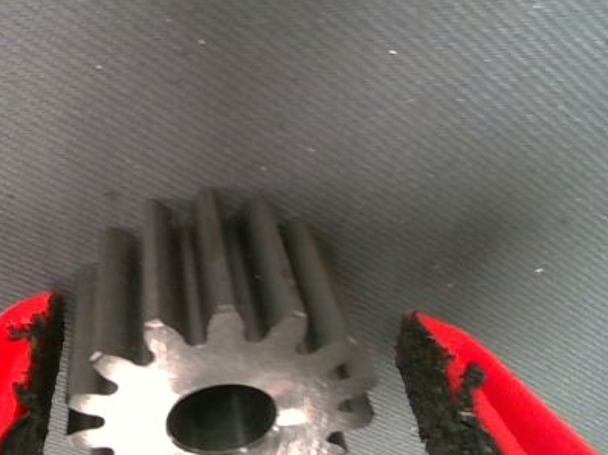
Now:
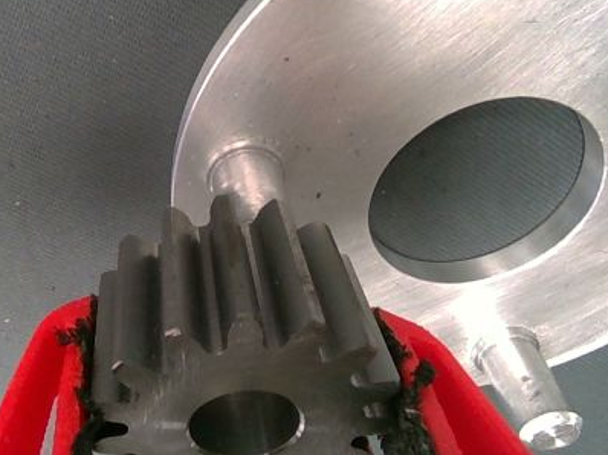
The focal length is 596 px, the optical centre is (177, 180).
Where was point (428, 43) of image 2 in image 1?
out of view
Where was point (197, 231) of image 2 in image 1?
on the gripper
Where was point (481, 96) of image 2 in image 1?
out of view
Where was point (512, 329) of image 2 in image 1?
out of view
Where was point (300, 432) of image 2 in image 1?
on the gripper
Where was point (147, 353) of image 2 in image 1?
on the gripper
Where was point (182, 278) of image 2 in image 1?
on the gripper
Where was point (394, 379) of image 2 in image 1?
on the gripper
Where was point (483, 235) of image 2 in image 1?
out of view
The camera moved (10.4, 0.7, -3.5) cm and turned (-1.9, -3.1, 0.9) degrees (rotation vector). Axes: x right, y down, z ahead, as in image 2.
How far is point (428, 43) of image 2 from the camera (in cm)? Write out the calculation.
In image 1: out of view, so can't triangulate
Depth by eye ≈ 11.0 cm
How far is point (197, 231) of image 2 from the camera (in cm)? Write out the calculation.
In image 1: it moves with the camera, so can't triangulate
Depth by eye ≈ 8.9 cm
